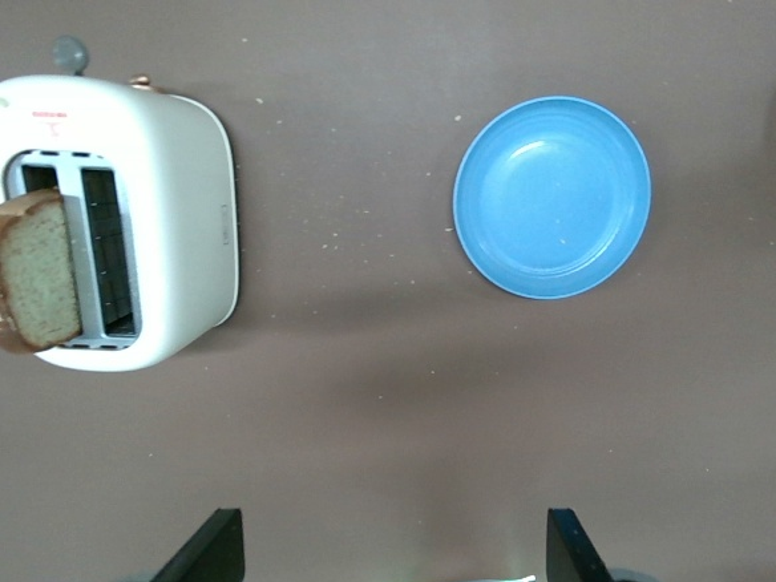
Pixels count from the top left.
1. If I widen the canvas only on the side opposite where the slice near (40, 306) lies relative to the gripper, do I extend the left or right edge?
right
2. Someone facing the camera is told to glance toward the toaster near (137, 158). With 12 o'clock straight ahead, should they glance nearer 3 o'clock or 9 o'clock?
3 o'clock
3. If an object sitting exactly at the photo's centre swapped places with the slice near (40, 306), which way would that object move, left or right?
left
